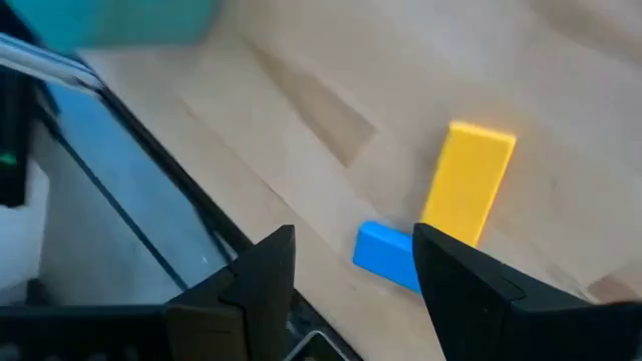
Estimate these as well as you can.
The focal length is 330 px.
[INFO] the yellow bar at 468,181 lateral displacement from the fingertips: right: 2.2 inches
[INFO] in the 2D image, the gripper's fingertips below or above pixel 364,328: above
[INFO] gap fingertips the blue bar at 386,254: 3.0 inches
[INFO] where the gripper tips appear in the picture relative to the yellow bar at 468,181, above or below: below
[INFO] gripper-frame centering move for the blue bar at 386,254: right: 0.9 inches; down: 1.8 inches
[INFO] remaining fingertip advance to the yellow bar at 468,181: 1.8 inches
